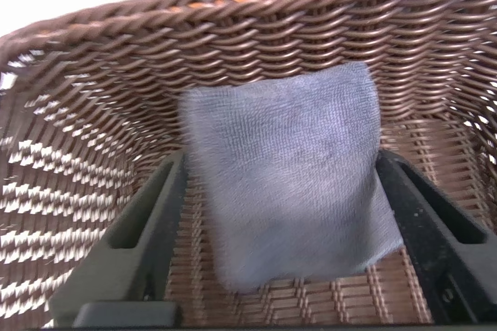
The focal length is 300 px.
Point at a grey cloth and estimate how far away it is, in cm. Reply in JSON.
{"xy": [284, 132], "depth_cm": 13.5}
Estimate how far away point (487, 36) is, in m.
0.14
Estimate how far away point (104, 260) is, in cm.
7.6
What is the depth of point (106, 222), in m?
0.19
